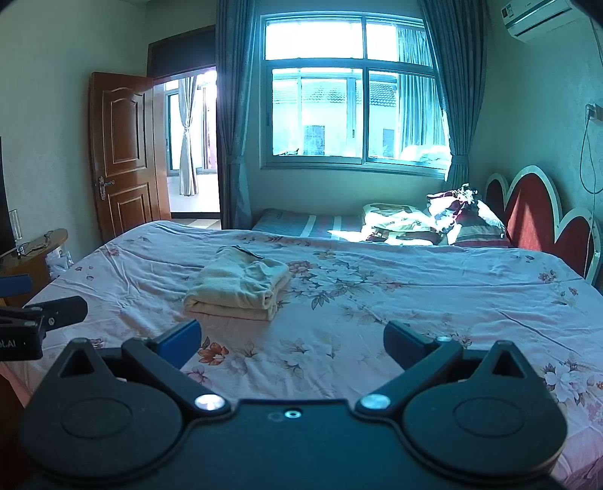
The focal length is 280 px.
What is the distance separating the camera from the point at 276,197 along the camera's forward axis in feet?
8.079

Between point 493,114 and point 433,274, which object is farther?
point 493,114

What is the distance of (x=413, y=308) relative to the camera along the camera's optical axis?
607 mm

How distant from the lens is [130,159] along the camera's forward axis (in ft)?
7.307

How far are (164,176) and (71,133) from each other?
1241 millimetres

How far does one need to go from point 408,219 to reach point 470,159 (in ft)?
3.144

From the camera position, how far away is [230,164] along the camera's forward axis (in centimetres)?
228.2

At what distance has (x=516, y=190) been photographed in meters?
1.545

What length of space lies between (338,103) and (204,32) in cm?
149.2

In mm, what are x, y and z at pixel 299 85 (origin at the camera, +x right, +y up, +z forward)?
(55, 1547, 2220)

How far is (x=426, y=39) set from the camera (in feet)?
5.756

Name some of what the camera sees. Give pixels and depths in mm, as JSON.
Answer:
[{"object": "brown door", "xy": [120, 150], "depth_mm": 2082}, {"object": "floral bedsheet", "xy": [377, 301], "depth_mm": 631}]

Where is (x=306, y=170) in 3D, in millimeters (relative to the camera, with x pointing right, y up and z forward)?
(114, 734, 2339)

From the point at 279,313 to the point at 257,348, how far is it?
4.59 inches

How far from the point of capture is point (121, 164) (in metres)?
2.136

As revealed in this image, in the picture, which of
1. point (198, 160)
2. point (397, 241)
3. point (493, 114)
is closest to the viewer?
point (397, 241)

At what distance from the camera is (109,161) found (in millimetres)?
1986

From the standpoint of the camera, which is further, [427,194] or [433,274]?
[427,194]
